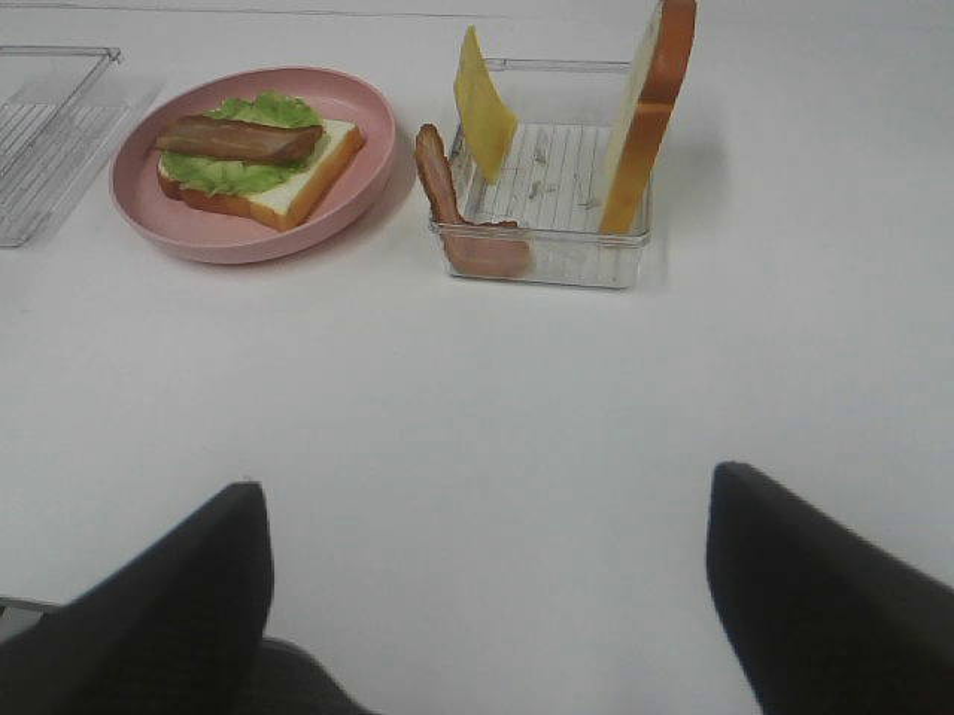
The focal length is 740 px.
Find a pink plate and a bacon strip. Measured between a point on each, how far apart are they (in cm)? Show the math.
Pink plate: pixel (194, 234), depth ≈ 51.8 cm
Bacon strip: pixel (197, 134), depth ≈ 55.0 cm
Offset in the image plane ≈ 7.8 cm
Depth offset = 55.0 - 51.8 = 3.2 cm
Straight-line distance = √(offset in the image plane² + depth offset²) = √(7.8² + 3.2²) = 8.4 cm
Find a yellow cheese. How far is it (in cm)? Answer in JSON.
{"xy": [488, 122], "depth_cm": 54.3}
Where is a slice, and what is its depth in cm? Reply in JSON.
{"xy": [283, 207], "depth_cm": 50.3}
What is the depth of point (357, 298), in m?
0.477
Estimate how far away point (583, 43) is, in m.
0.656
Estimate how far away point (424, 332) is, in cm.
45.5
